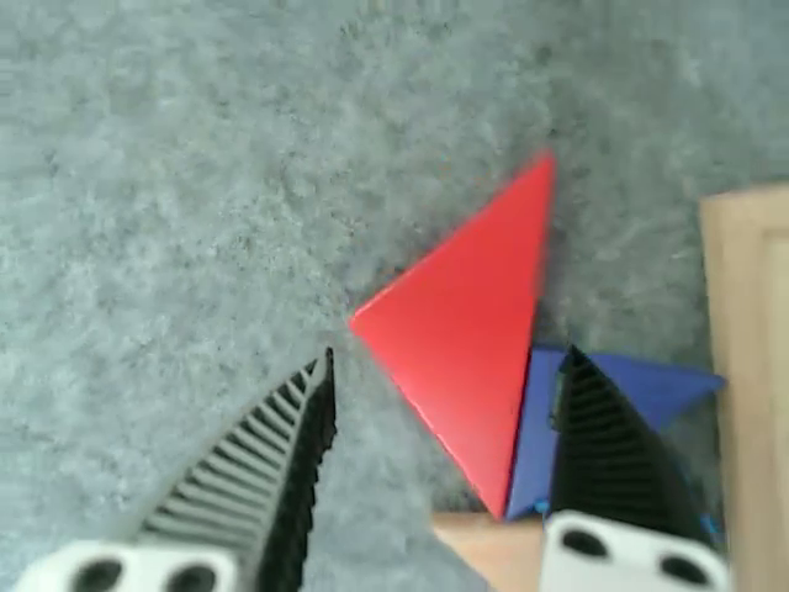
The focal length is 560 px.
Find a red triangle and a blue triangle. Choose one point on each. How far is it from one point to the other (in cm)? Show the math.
Red triangle: pixel (448, 329), depth ≈ 14.9 cm
Blue triangle: pixel (658, 389), depth ≈ 14.2 cm
Offset across the image ≈ 5.5 cm
Depth offset = 14.9 − 14.2 = 0.7 cm
Straight-line distance = √(offset across the image² + depth offset²) = √(5.5² + 0.7²) = 5.5 cm
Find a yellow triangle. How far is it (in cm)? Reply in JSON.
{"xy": [502, 551], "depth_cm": 15.2}
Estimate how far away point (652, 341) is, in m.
0.149
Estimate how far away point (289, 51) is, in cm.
15.3
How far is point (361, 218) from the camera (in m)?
0.156
